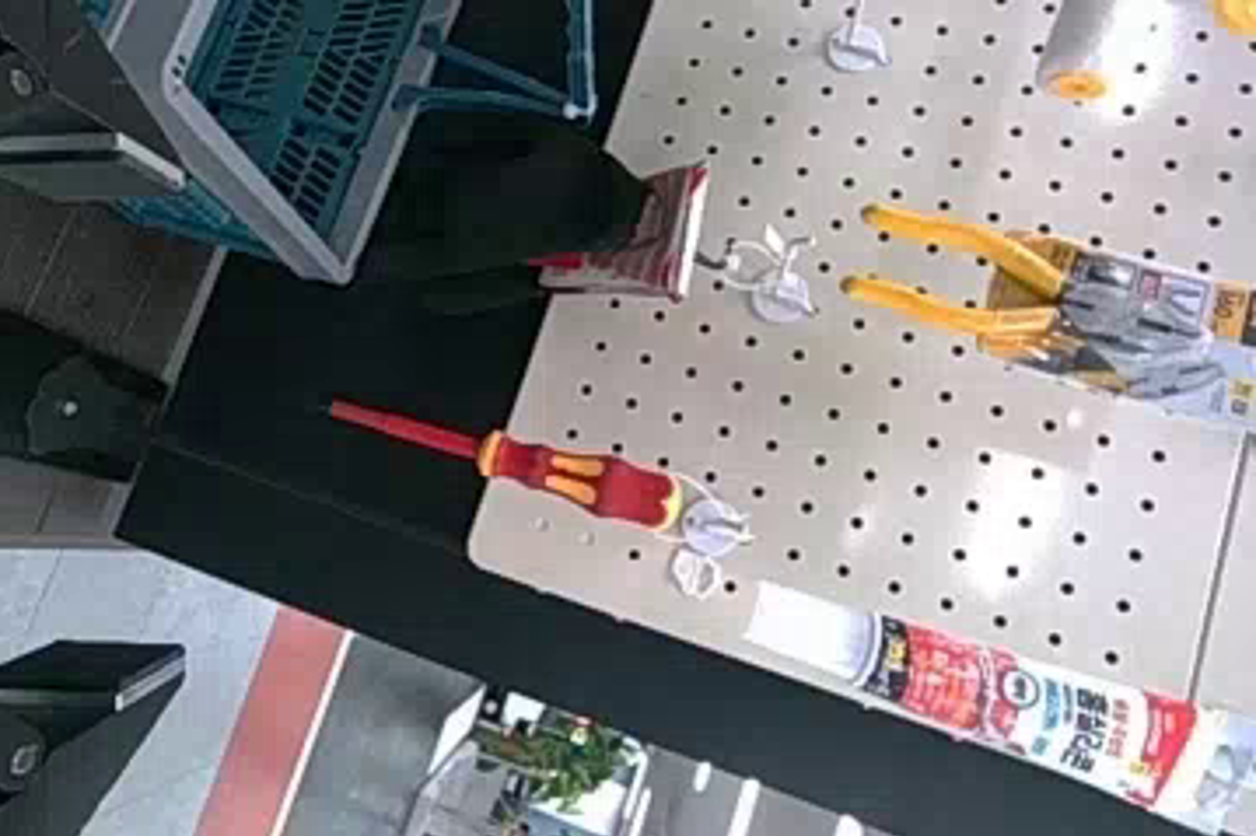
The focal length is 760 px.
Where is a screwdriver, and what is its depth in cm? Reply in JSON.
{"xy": [621, 491], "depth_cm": 36.5}
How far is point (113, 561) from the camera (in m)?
1.713
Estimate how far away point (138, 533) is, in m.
0.555
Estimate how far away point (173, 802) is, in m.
2.281
